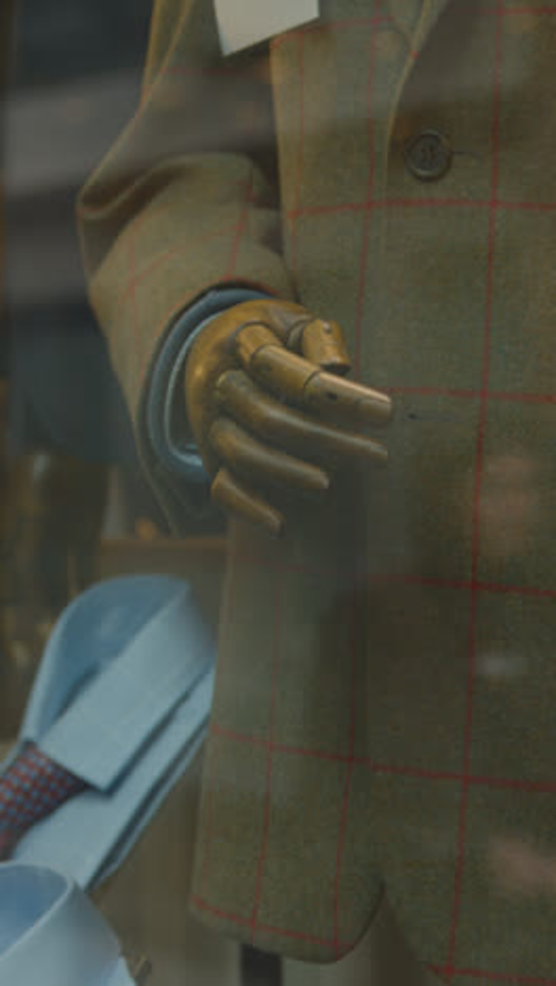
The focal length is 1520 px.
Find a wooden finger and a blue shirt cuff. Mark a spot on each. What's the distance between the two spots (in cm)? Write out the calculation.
Wooden finger: pixel (289, 424), depth ~ 66.9 cm
Blue shirt cuff: pixel (171, 386), depth ~ 73.7 cm
Gap in the image plane ~ 6.0 cm
Depth gap = 73.7 - 66.9 = 6.8 cm
Straight-line distance = sqrt(gap in the image plane**2 + depth gap**2) = sqrt(6.0**2 + 6.8**2) = 9.1 cm
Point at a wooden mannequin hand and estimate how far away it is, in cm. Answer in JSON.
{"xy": [276, 407], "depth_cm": 67.2}
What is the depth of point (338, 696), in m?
0.75
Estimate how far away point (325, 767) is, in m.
0.76
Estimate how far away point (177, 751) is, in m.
0.88
